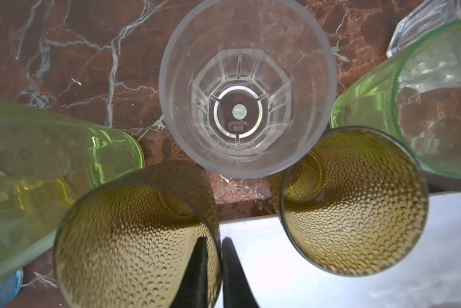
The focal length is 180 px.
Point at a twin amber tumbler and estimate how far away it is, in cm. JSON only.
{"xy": [351, 203], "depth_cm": 12.9}
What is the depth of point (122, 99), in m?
0.18
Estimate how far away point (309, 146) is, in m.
0.09
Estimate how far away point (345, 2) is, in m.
0.17
